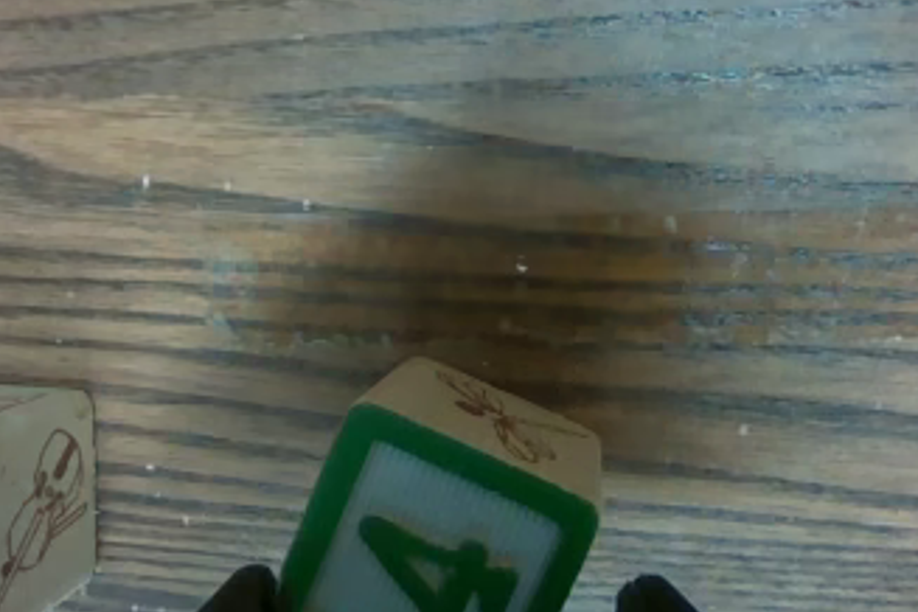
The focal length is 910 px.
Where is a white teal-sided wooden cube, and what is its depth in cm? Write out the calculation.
Position in the image: (456, 503)
Edge pixels: (317, 482), (569, 592)
Span in pixels = √((569 - 317)² + (592 - 482)²) = 275 px
True span ≈ 2.7 cm
Distance from the camera = focal length · true span / span in pixels = 910 · 2.7 / 275 = 8.9 cm
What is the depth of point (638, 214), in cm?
12.4
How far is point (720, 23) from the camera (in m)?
0.12
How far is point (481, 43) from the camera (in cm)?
12.5
